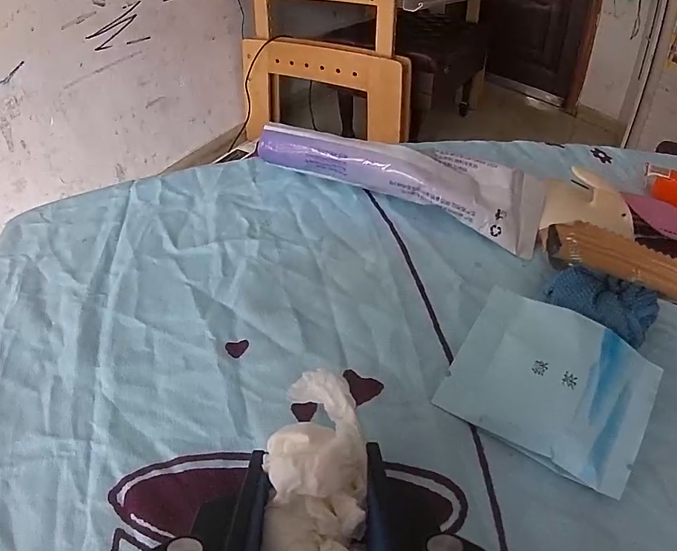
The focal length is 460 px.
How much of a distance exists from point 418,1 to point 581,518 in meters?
1.519

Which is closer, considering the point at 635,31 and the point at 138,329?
the point at 138,329

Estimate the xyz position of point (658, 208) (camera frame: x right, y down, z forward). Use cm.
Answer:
(19.6, -5.0, 22.9)

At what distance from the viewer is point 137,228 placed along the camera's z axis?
20.9cm

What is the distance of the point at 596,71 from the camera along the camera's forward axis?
2.134 m

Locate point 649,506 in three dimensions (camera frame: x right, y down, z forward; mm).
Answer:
(109, 72, 114)

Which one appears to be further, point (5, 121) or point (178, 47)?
point (178, 47)

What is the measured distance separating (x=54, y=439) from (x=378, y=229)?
0.161 meters

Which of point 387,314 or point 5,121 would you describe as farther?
point 5,121

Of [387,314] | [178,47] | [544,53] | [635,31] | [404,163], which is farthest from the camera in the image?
[544,53]

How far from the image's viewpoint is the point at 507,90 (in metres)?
2.518

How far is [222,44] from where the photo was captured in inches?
58.94

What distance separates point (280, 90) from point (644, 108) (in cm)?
165.3

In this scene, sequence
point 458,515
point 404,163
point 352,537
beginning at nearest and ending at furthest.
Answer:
point 352,537 → point 458,515 → point 404,163

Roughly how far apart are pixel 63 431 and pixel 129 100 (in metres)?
1.416

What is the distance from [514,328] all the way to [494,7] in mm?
2847

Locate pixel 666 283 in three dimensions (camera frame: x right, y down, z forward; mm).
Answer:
(108, -2, 123)

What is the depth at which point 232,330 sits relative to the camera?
165mm

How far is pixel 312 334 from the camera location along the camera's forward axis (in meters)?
0.164

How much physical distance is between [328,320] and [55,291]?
124mm

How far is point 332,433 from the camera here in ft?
0.347

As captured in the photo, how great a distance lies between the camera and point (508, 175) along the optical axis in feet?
0.689

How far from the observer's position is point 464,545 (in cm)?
7.0
